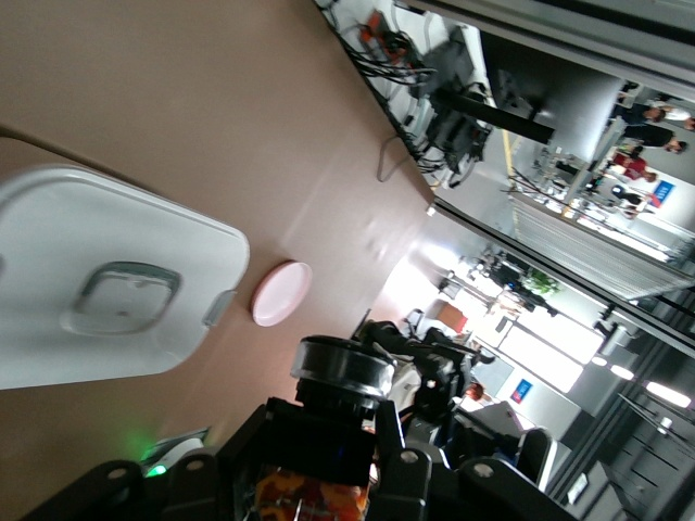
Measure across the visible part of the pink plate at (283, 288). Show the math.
Physical size ≈ 18.3 cm
Opposite edges: (257, 323), (303, 263)
Size in the image = √((303 − 257)² + (323 − 263)²) = 76 px
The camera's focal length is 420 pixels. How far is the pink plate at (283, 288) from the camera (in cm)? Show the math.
Depth = focal length × physical size ÷ size in the image = 420 × 18.3 ÷ 76 = 101.1 cm
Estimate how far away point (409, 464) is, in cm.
11.3
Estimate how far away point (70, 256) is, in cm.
39.4
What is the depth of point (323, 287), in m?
1.241
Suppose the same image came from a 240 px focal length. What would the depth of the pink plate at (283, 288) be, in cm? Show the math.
Depth = focal length × physical size ÷ size in the image = 240 × 18.3 ÷ 76 = 57.8 cm
